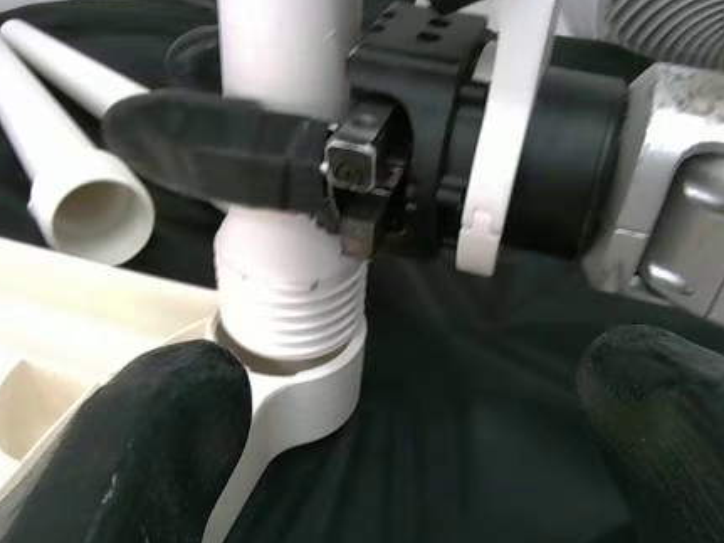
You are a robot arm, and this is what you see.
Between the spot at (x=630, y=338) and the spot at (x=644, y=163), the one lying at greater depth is the spot at (x=644, y=163).
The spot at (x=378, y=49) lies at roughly 16.4 cm from the camera.
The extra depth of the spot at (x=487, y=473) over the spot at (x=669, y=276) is 9.8 cm.
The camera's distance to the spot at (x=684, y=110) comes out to 14.8 cm.
